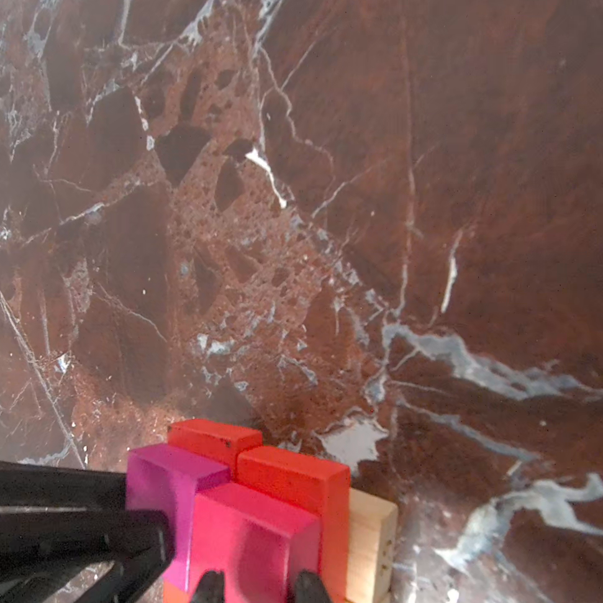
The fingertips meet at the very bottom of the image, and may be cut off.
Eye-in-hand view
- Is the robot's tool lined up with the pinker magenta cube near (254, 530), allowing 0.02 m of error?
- Yes
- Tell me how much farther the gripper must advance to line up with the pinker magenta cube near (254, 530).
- Estimated 9 mm.
